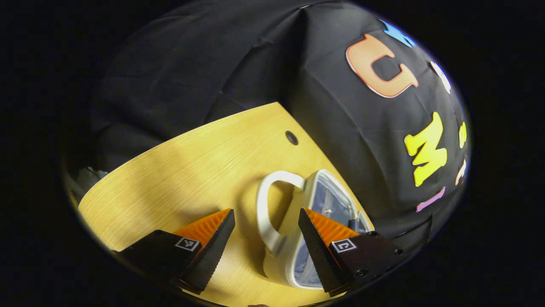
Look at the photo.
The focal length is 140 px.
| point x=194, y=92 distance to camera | 14.1 inches |
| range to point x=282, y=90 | 17.1 inches |
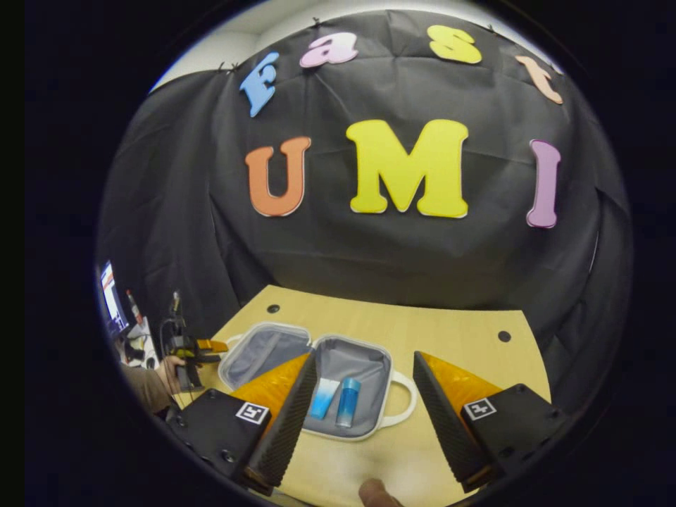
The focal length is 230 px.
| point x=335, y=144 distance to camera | 26.4 inches |
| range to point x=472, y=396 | 2.9 inches |
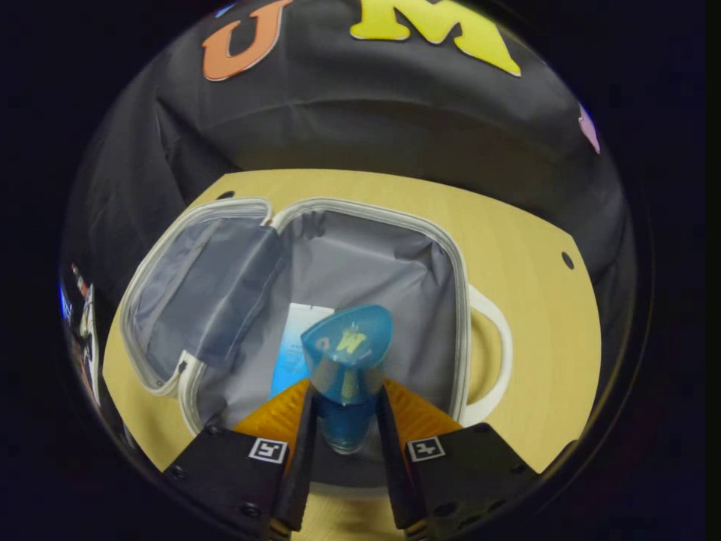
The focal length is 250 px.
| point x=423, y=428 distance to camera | 3.0 inches |
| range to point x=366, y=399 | 3.8 inches |
